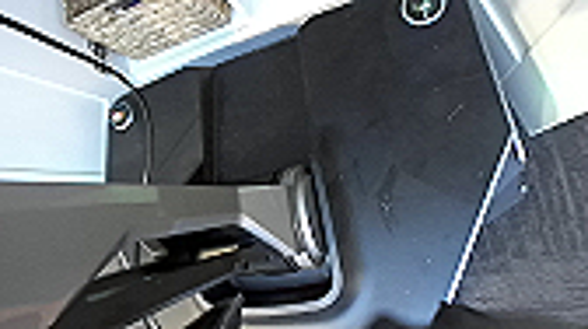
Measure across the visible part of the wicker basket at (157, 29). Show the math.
Actual size ≈ 29.1 cm
Endpoints: (75, 29), (211, 29)
Size in the image = 211 - 75 = 136 px
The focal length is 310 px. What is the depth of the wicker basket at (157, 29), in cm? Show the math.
Distance = focal length × actual size / size in the image = 310 × 29.1 / 136 = 66.3 cm
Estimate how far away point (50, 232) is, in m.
0.123
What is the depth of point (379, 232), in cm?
37.6
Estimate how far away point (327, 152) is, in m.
0.421
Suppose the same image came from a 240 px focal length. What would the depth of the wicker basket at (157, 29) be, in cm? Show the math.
Distance = focal length × actual size / size in the image = 240 × 29.1 / 136 = 51.4 cm
